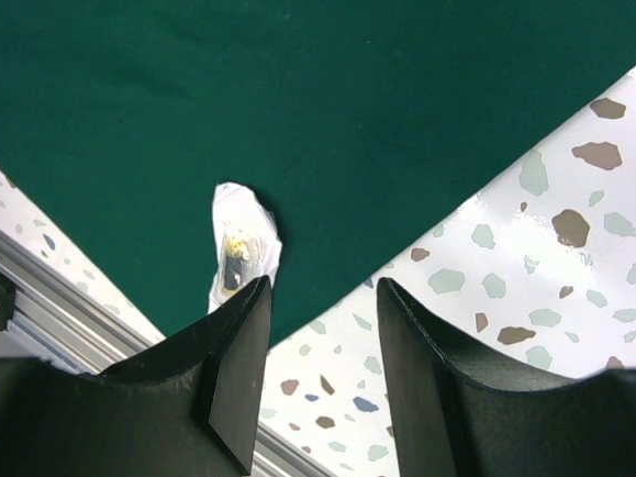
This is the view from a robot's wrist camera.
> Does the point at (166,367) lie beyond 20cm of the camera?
No
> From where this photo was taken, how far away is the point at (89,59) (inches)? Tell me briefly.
The point at (89,59) lies at roughly 10.8in from the camera.
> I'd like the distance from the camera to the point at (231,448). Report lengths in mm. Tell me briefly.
The camera is separated from the point at (231,448) by 89mm.
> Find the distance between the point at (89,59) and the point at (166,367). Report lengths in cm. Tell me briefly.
As the crow flies, the point at (89,59) to the point at (166,367) is 27.0cm.
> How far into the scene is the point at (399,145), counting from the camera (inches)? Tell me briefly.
The z-distance from the camera to the point at (399,145) is 8.8in.
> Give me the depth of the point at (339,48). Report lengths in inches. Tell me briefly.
The distance from the camera to the point at (339,48) is 8.4in.
